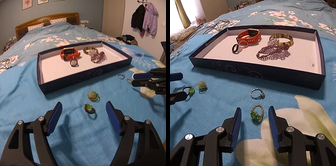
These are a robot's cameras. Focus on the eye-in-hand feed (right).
Which of these is closer to the viewer: the surface at 266,138 or the tray at 257,72? Tell me briefly. Answer: Should be the surface at 266,138.
I want to know how far the surface at 311,103 is from the soft blanket at 219,102. I need it in inches. Tell me briefly. Answer: The distance is about 5.4 in.
How far off is the surface at 222,9 from whoever took this picture? I need it in inches. Tell me briefly. Answer: 86.6 in, roughly.
The surface at 295,145 is how far from the surface at 222,9? I need it in inches. Tell me briefly. Answer: Looks like 120.5 in.
How far is the soft blanket at 219,102 from where the picture was taken? I need it in inches. Tell me briefly. Answer: Depth: 6.2 in.
Please identify which of the surface at 242,95 and the surface at 295,145 is nearest the camera. Tell me briefly. Answer: The surface at 295,145 is in front.
